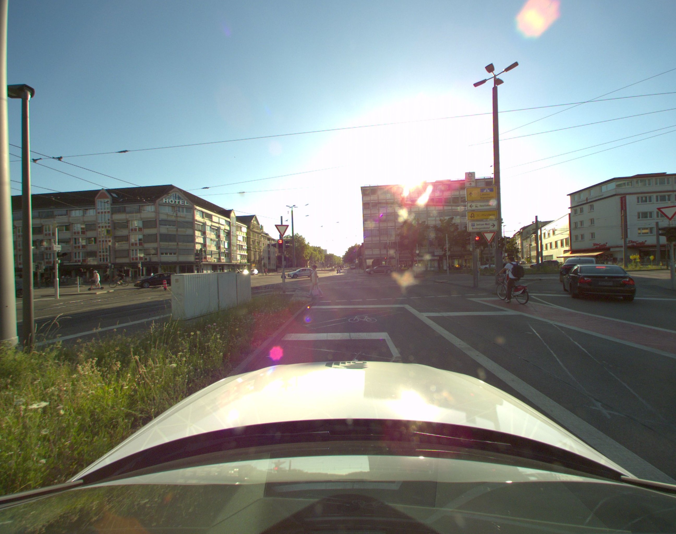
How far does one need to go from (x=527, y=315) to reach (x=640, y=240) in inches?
2428

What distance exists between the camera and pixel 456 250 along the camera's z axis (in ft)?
184

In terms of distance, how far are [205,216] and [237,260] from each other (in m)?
18.7

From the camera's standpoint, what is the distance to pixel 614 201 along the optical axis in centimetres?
4648

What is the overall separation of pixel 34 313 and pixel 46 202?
75344mm

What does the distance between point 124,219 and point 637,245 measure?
9770 centimetres

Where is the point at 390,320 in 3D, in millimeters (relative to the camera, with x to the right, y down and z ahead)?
(1300, 1491, 6910)

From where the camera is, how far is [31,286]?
19712 mm

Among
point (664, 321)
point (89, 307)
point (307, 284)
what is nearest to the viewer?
point (664, 321)

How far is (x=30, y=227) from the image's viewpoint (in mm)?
55558

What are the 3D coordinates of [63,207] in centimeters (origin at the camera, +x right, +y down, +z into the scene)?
(-6032, -1236, 5465)

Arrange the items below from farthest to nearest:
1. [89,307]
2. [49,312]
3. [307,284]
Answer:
[307,284], [89,307], [49,312]

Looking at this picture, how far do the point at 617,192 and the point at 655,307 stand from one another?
2231 inches

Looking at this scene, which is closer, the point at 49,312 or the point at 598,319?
the point at 598,319

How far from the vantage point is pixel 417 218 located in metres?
52.4

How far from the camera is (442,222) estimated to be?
52.1 metres

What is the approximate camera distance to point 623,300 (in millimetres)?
9675

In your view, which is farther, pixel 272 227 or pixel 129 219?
pixel 129 219

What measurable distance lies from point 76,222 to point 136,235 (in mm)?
14183

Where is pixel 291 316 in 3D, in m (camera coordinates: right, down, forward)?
(-1.45, 1.42, 7.18)

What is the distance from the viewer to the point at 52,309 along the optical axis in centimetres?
1121

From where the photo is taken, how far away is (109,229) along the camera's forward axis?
5285cm

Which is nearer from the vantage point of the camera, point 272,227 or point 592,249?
point 272,227
